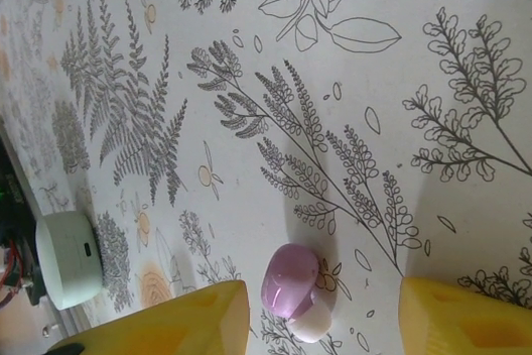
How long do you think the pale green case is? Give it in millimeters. 57 millimetres
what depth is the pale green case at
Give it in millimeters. 232 millimetres
